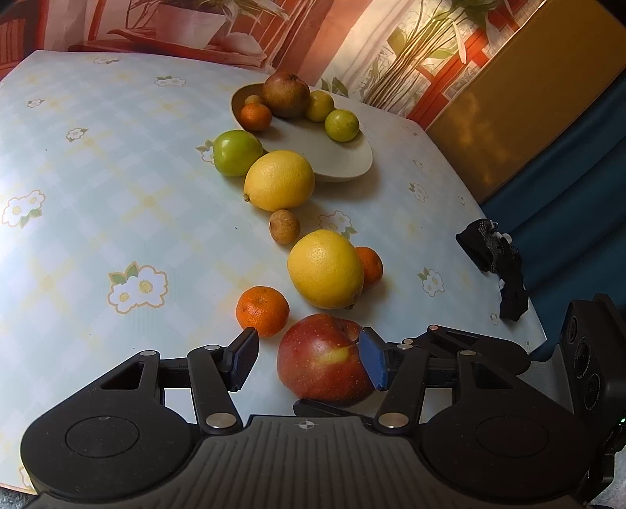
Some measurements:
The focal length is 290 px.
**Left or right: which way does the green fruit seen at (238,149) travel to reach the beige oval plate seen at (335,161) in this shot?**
Right

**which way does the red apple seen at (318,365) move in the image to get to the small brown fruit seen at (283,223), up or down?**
Up

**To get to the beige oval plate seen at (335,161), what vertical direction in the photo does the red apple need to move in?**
Up

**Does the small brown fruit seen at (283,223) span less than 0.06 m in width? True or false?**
True

